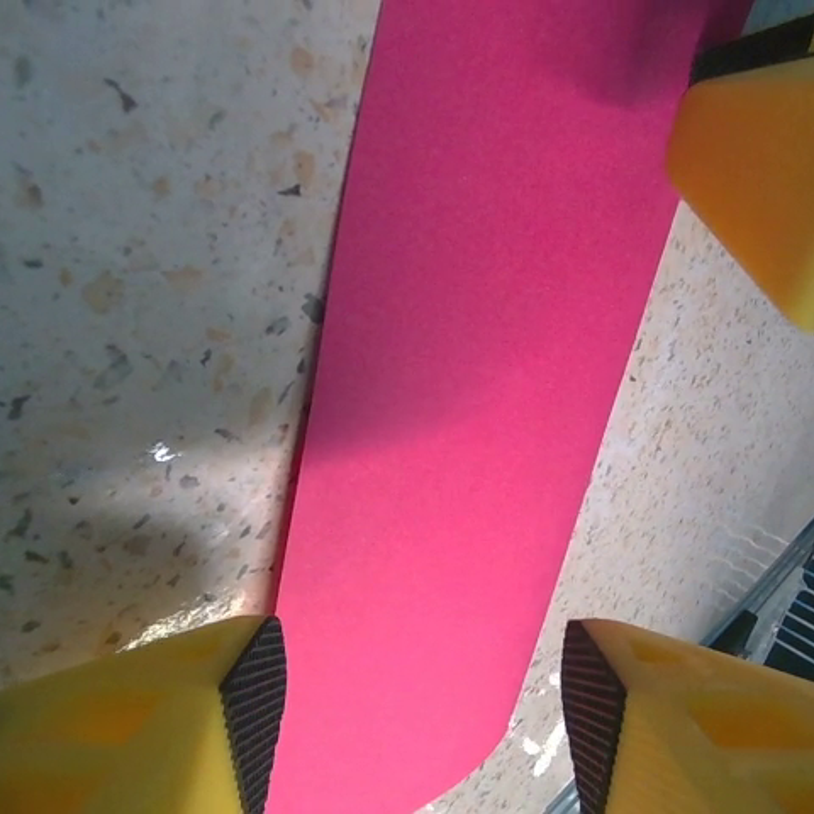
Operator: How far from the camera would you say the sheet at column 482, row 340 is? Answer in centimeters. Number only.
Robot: 11.8
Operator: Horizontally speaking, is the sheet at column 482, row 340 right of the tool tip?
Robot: yes
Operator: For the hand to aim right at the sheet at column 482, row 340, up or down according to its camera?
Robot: up
